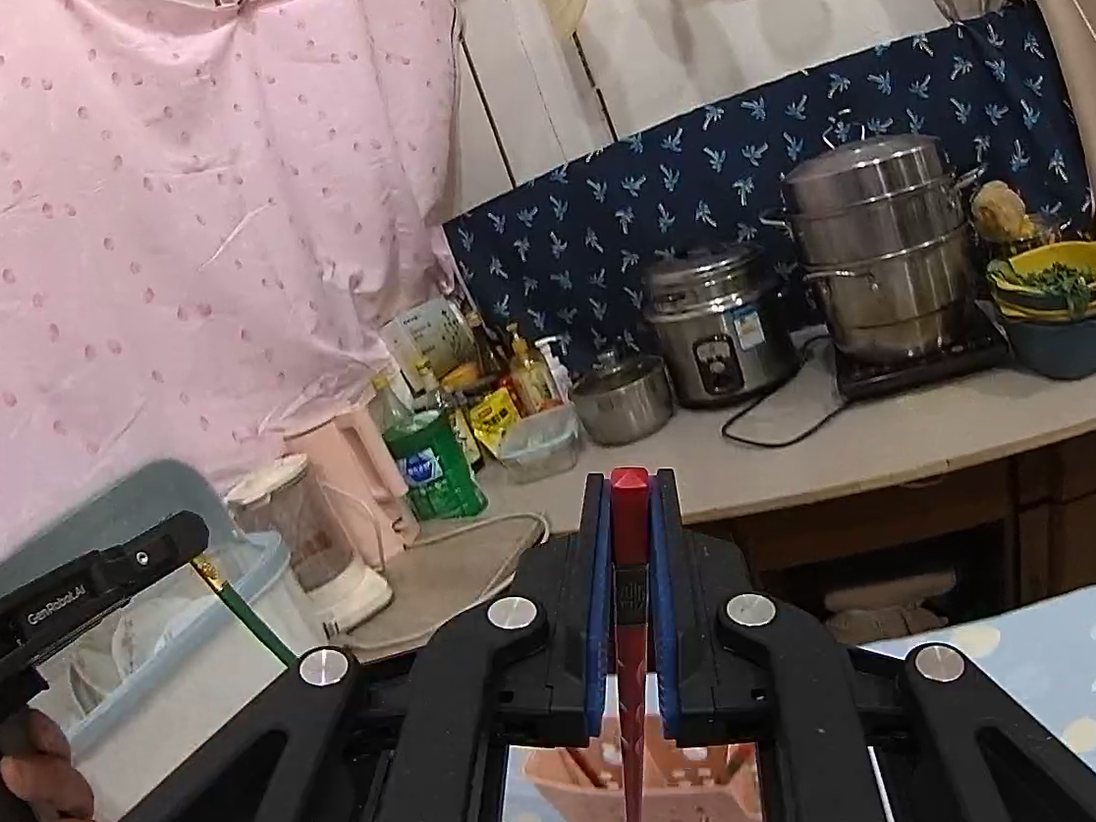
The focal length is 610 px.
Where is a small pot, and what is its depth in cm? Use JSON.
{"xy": [622, 395], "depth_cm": 106.5}
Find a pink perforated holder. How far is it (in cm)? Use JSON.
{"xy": [685, 803], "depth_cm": 27.0}
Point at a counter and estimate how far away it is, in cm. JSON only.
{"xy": [924, 430], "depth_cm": 74.9}
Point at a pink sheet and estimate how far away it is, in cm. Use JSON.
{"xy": [138, 204], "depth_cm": 67.5}
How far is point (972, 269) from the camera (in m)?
0.86
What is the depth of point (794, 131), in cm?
113.3
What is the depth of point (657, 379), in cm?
109.6
